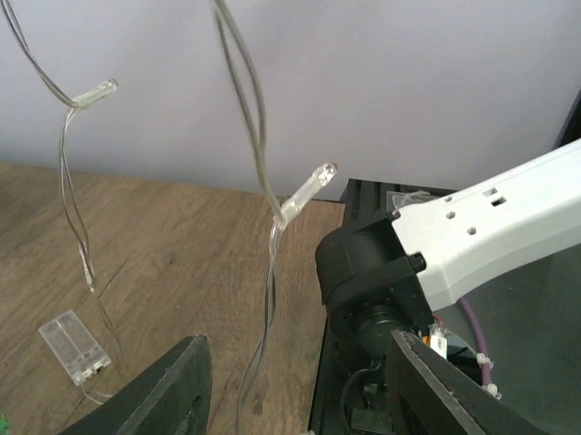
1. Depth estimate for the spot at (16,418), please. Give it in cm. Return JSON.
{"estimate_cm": 30.6}
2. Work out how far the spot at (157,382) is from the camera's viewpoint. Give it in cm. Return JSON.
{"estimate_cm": 6.8}
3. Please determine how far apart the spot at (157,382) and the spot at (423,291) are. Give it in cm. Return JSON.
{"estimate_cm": 19.6}
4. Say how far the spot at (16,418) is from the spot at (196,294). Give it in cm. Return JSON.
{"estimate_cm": 18.1}
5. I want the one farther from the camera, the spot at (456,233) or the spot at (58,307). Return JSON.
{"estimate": "spot at (58,307)"}
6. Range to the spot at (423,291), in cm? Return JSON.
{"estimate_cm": 23.0}
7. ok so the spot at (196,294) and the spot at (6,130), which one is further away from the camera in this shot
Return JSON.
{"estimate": "spot at (6,130)"}
